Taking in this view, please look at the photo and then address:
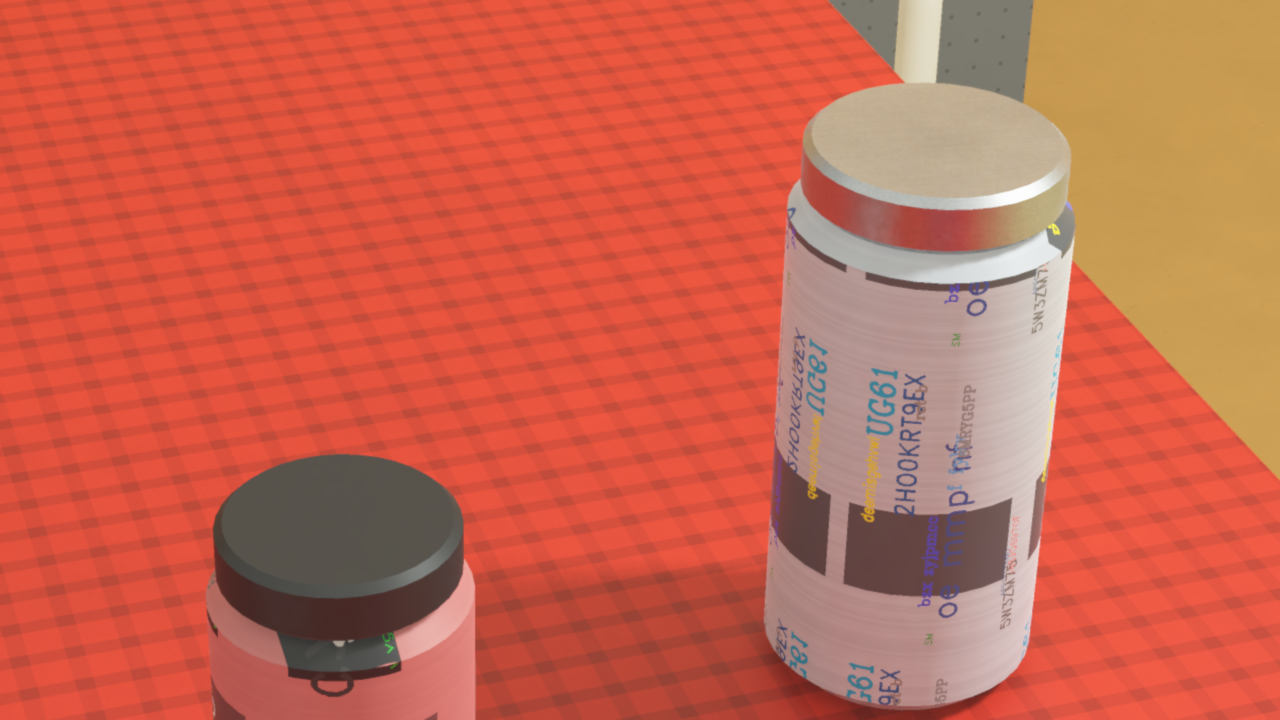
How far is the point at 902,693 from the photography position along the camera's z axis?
77.2 centimetres

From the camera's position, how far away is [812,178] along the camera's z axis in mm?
722

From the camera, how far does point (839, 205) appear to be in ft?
2.344

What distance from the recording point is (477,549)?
0.839m

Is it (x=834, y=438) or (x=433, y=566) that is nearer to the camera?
(x=433, y=566)

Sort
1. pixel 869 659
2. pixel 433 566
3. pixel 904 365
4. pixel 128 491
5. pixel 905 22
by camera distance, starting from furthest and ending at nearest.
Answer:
1. pixel 905 22
2. pixel 128 491
3. pixel 869 659
4. pixel 904 365
5. pixel 433 566

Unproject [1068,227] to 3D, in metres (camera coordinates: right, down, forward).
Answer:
(0.103, -0.032, 0.731)

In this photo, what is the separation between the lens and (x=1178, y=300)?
218.0cm

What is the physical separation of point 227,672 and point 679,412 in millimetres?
251

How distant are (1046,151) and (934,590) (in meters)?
0.114

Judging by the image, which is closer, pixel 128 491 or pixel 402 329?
pixel 128 491

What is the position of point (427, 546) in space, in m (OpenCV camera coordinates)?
(-0.047, 0.041, 0.673)

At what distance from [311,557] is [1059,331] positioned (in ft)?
0.642

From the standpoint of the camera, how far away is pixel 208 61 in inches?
43.15

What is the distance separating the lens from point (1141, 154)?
237.4 centimetres

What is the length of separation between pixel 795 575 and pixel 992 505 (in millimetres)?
56

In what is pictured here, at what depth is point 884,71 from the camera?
1.103 meters
